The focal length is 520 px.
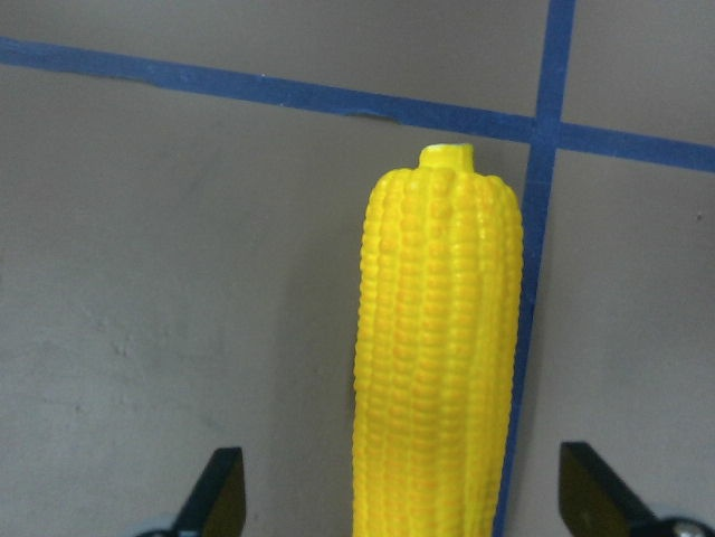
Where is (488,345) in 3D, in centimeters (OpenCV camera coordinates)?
(3.6, 2.3, 15.1)

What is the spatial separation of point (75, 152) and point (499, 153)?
0.506 feet

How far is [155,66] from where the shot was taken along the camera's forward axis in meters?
0.19

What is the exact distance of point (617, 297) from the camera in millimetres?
190

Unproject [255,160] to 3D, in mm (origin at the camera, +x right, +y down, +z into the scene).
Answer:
(-40, -38, 187)

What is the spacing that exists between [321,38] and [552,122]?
0.09 m

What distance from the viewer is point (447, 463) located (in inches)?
5.88

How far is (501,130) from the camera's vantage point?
0.19 m

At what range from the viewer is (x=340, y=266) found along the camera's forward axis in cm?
18.9

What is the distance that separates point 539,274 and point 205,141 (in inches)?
5.16

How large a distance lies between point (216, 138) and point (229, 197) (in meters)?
0.02

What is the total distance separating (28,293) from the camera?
0.19 meters

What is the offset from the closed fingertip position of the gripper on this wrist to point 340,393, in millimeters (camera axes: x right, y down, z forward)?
(-20, -13, 30)

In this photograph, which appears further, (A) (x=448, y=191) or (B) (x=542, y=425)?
(B) (x=542, y=425)

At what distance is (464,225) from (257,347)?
0.09 m

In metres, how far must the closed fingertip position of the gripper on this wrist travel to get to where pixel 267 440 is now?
0.06

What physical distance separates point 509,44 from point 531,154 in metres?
0.04

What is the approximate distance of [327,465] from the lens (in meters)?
0.19

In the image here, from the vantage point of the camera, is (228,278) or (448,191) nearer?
(448,191)

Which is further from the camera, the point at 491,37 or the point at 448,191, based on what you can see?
the point at 491,37

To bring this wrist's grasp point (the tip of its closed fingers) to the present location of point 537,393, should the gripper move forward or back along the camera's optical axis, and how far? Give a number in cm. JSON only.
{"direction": "forward", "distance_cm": 3.1}

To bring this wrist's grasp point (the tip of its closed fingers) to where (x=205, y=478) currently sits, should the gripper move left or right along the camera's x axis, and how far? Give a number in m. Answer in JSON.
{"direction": "left", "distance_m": 0.050}

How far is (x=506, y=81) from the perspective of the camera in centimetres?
18.9

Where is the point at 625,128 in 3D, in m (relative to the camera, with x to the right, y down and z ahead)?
(0.096, -0.050, 0.190)

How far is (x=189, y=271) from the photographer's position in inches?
7.38
